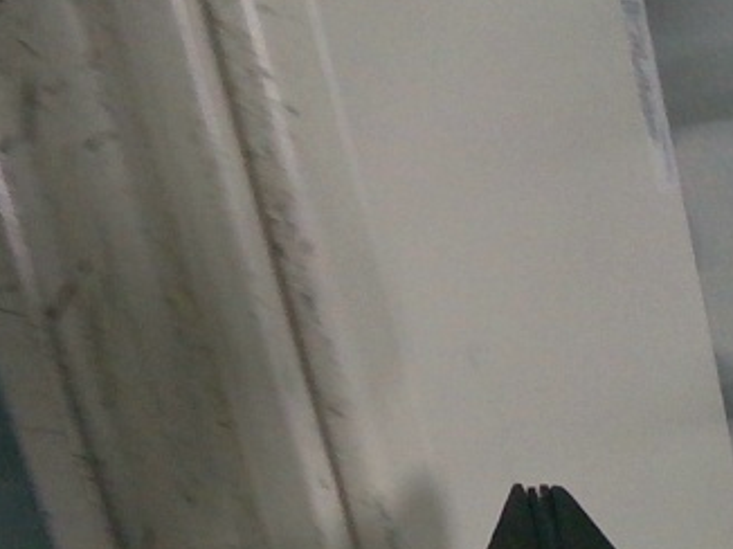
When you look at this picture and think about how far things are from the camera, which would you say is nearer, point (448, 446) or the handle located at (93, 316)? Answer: handle located at (93, 316)
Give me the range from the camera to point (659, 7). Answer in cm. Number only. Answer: 27.7
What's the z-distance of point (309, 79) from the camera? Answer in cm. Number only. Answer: 11.8
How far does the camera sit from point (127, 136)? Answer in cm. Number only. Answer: 11.2
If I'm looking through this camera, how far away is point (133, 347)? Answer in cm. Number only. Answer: 10.8
